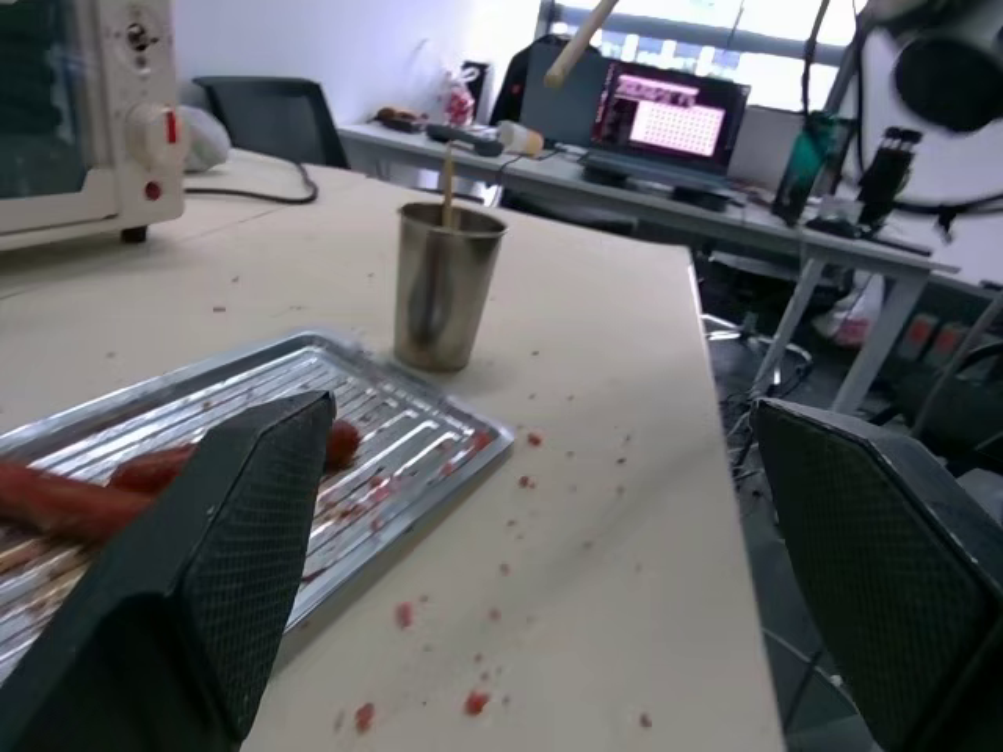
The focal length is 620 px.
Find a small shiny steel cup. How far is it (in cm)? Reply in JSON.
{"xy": [444, 265], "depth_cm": 33.9}
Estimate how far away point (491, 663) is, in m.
0.196
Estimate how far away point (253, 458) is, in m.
0.072
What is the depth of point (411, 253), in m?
0.339
